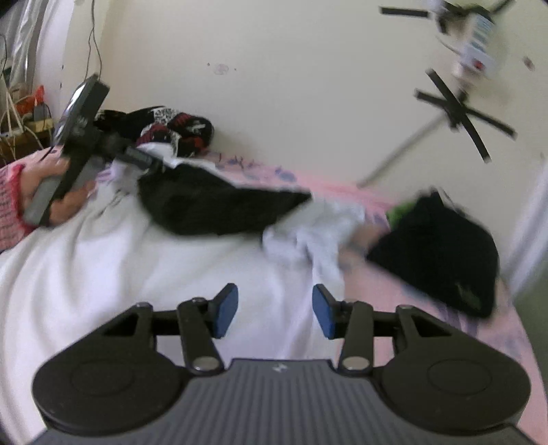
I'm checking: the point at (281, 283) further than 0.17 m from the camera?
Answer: Yes
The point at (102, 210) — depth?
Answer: 0.275 m
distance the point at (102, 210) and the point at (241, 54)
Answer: 0.444 m
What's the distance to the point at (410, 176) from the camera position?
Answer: 0.471 m
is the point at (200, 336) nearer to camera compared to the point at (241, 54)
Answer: Yes
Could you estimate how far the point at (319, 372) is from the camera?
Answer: 0.054 m
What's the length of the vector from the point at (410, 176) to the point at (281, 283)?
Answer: 0.374 m
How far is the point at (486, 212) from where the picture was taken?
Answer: 0.430 m
